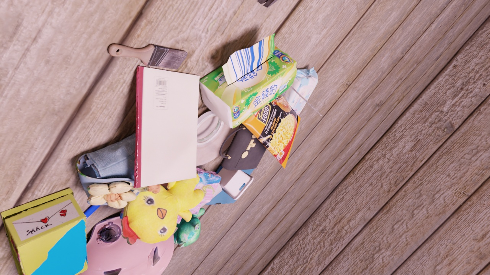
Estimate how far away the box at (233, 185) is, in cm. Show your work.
Edge pixels: (207, 204), (253, 169)
Physical size ~ 19.1 cm
Size in pixels = sqrt((253 - 207)**2 + (204 - 169)**2) = 58 px
Focal length ~ 350 px
Depth = focal length * physical size / size in pixels = 350 * 19.1 / 58 = 115.3 cm
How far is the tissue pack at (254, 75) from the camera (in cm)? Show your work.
Edge pixels: (211, 111), (287, 53)
Physical size ~ 19.7 cm
Size in pixels = sqrt((287 - 211)**2 + (111 - 53)**2) = 96 px
Depth = focal length * physical size / size in pixels = 350 * 19.7 / 96 = 71.8 cm
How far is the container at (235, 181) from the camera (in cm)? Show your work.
Edge pixels: (220, 170), (246, 189)
Physical size ~ 9.3 cm
Size in pixels = sqrt((246 - 220)**2 + (189 - 170)**2) = 32 px
Depth = focal length * physical size / size in pixels = 350 * 9.3 / 32 = 101.7 cm
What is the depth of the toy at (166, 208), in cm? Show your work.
Edge pixels: (121, 224), (204, 197)
Physical size ~ 18.8 cm
Size in pixels = sqrt((204 - 121)**2 + (224 - 197)**2) = 87 px
Depth = focal length * physical size / size in pixels = 350 * 18.8 / 87 = 75.6 cm
